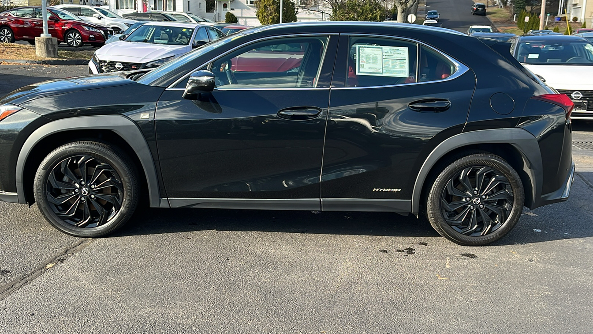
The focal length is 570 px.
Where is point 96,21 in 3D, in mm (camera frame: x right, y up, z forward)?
(-9314, 6775, 26159)

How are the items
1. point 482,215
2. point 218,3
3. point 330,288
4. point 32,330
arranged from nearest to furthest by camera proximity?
point 32,330, point 330,288, point 482,215, point 218,3

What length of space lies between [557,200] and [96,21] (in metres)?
25.3

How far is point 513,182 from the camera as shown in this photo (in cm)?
451

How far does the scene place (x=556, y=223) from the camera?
17.5 feet

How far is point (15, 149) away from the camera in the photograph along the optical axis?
4300 millimetres

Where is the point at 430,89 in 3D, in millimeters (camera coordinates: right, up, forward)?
(1014, 589, 4360)

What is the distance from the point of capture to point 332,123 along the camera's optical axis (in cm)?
427

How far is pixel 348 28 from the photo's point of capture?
447 cm

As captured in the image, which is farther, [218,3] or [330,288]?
[218,3]

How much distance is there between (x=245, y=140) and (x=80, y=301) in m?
1.60

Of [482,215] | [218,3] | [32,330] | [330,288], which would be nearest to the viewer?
[32,330]

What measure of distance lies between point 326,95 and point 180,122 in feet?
3.66

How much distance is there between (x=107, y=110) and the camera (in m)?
4.25

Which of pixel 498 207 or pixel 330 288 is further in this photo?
pixel 498 207

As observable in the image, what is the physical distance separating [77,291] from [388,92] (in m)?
2.60

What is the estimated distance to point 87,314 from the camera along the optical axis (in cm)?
336

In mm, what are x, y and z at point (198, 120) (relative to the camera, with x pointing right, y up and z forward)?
(-739, 350, 4256)

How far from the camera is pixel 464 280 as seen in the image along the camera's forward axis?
4056 millimetres

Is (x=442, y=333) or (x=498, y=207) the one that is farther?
(x=498, y=207)

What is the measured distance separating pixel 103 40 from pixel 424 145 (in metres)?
19.6

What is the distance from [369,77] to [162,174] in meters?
1.76

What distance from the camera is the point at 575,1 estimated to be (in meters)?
58.4
